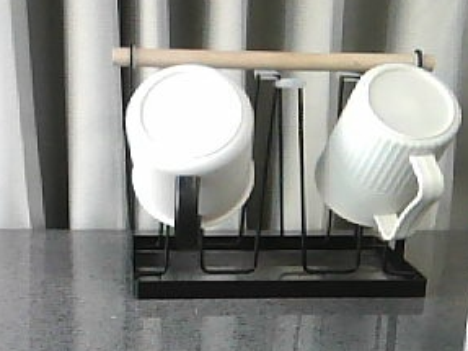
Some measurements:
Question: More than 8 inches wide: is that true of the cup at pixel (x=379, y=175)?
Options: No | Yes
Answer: No

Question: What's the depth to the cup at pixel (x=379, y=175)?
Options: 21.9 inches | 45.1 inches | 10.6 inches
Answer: 21.9 inches

